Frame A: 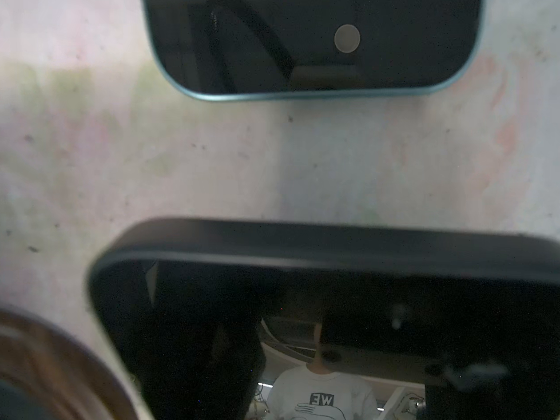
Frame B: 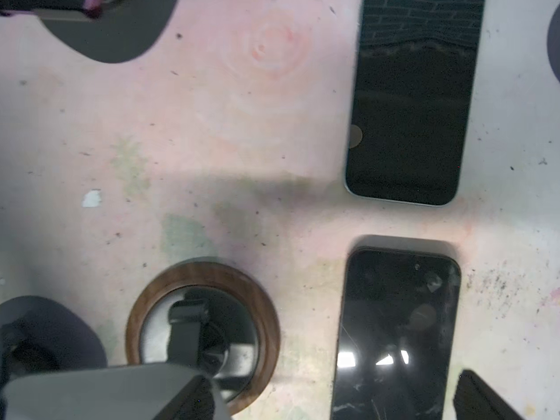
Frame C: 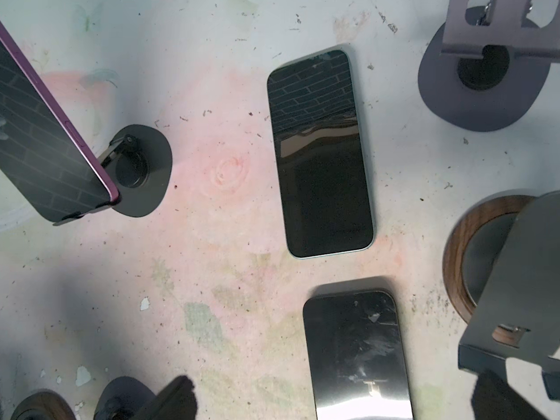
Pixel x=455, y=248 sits 0.189 m from the camera.
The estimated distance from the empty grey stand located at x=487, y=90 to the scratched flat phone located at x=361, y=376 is 0.212 m.
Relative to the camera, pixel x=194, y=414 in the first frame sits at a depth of 0.064 m.
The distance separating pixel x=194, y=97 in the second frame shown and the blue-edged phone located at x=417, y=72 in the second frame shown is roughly 0.134 m.
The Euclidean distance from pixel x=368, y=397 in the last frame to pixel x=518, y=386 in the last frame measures 0.100 m.
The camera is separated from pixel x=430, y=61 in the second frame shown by 0.166 m.
